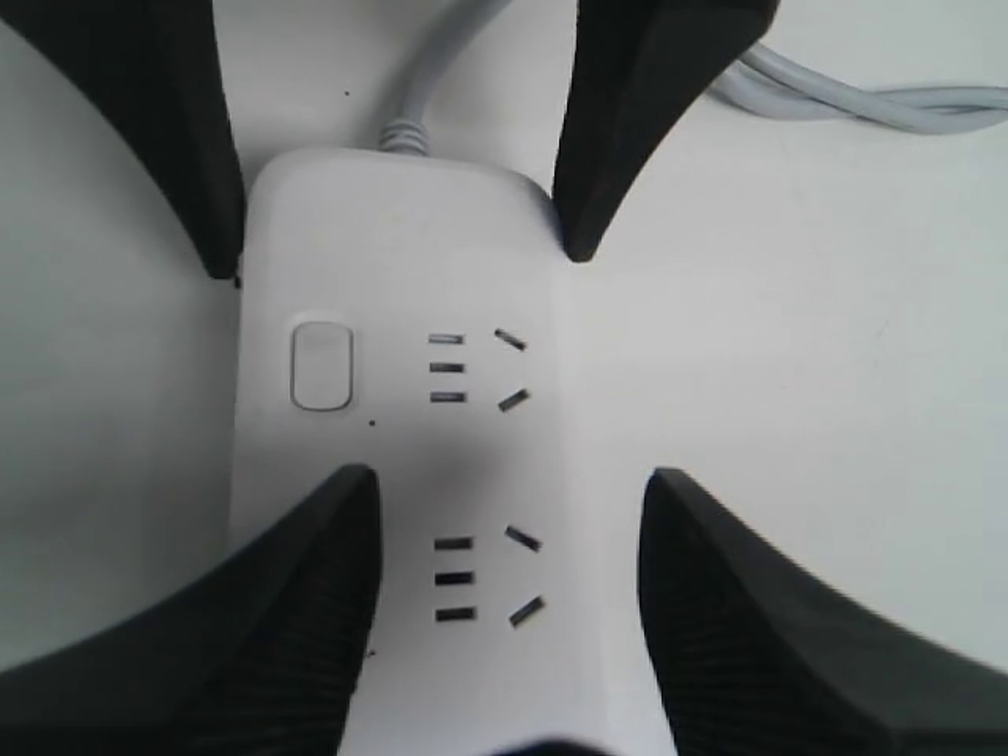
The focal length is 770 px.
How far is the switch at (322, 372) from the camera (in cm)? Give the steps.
Real span ~ 1.8 cm
Edge pixels: (322, 322), (322, 411)
Apparent span = 411 - 322 = 89 px
Depth = focal length * real span / apparent span = 770 * 1.8 / 89 = 15.6 cm
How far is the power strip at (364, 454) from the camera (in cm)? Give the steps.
Real span ~ 6.7 cm
Edge pixels: (234, 466), (562, 438)
Apparent span = sqrt((562 - 234)**2 + (466 - 438)**2) = 329 px
Depth = focal length * real span / apparent span = 770 * 6.7 / 329 = 15.7 cm
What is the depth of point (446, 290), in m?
0.17
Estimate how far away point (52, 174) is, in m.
0.18
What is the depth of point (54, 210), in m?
0.18
